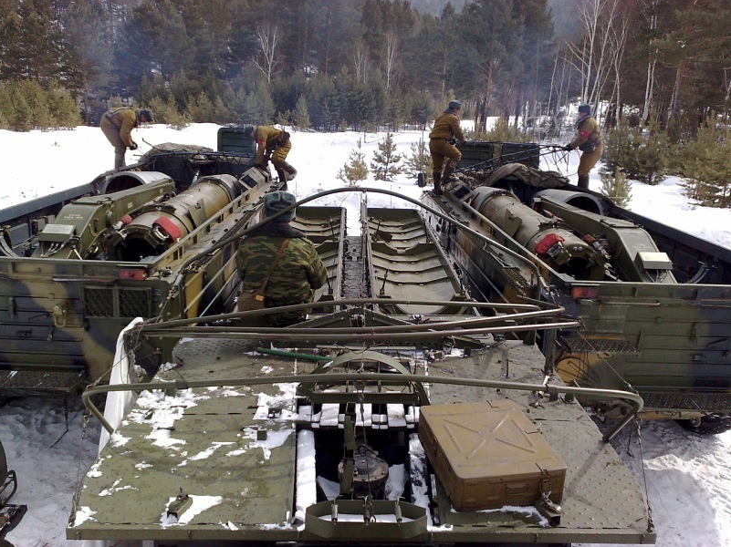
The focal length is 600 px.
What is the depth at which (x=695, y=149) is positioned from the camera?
54.7ft

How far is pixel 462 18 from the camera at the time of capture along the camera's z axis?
116ft

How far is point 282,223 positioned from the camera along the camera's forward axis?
4.74 metres

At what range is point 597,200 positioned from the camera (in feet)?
26.1

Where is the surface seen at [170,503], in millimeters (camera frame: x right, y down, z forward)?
(-890, 1050, 2710)

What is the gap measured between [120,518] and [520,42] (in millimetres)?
36221

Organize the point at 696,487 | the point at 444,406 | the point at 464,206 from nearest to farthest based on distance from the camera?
the point at 444,406, the point at 696,487, the point at 464,206

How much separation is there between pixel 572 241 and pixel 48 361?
506 centimetres

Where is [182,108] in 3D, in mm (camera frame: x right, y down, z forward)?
(-10010, -8987, 32446)

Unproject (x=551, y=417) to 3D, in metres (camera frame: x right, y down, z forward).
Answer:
(1.09, 0.84, 3.49)

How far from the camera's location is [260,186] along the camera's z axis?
9848 millimetres

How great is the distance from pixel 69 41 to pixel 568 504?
33258 millimetres

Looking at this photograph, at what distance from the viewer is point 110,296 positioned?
5.07 m

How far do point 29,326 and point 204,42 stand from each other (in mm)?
33901

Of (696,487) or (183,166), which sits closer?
(696,487)

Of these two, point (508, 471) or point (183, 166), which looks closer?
point (508, 471)

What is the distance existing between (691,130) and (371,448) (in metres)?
26.2

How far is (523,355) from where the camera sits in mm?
4194

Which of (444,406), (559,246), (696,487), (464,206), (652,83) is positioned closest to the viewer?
(444,406)

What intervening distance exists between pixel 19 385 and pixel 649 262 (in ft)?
18.5

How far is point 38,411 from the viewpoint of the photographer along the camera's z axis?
5.69m

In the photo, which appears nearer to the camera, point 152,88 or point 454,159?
point 454,159

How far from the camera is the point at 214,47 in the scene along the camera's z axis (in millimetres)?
35913
